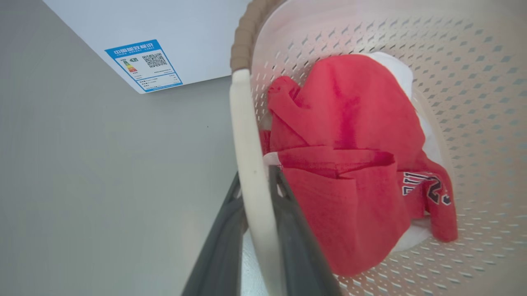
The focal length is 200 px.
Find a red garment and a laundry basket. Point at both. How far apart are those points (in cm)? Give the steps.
Red garment: at (346, 139), depth ≈ 17.6 cm
Laundry basket: at (458, 39), depth ≈ 19.5 cm
Gap across the image ≈ 16.5 cm
Depth gap = 19.5 - 17.6 = 1.9 cm
Total distance = √(gap across the image² + depth gap²) = √(16.5² + 1.9²) = 16.6 cm
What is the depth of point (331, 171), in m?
0.156
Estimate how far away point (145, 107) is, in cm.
37.1
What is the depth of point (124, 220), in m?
0.327
